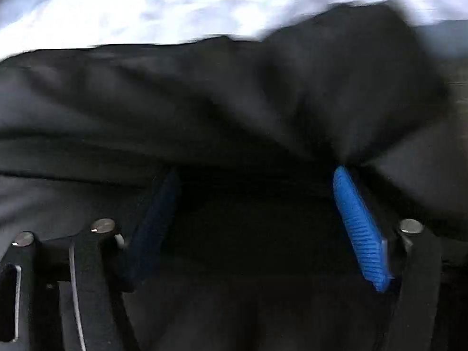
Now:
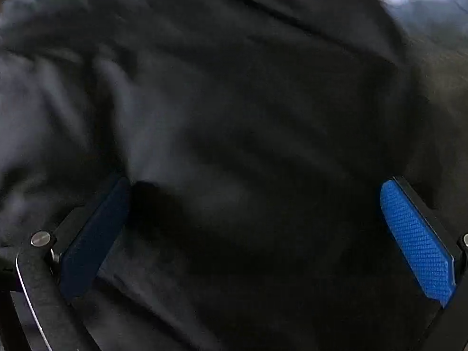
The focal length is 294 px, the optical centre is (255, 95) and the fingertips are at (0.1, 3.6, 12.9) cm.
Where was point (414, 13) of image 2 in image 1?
[446, 39]
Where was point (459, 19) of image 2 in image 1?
out of view
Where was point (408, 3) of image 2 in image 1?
[439, 22]
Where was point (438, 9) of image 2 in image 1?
out of view
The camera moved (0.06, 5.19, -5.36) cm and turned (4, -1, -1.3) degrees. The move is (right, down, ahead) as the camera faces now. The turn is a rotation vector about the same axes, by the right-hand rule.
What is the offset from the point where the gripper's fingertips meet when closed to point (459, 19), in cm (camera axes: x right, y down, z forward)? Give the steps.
Match in image 1: out of view, so can't triangulate
Depth ~ 22.7 cm
Right of the camera ~ 19.7 cm
Down from the camera ~ -7.3 cm
Offset = (right, down, depth) - fingertips = (19.7, -7.3, 22.7) - (0.1, 3.6, 12.9) = (19.6, -10.9, 9.8) cm
Would the fingertips close on that exact spot? no
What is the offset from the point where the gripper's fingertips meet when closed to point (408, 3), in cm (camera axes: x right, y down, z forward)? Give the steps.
Match in image 1: (439, 22)
Lens distortion: too large to triangulate
Depth ~ 26.1 cm
Right of the camera ~ 15.7 cm
Down from the camera ~ -9.4 cm
Offset = (right, down, depth) - fingertips = (15.7, -9.4, 26.1) - (0.1, 3.6, 12.9) = (15.6, -13.0, 13.2) cm
Would the fingertips close on that exact spot? no
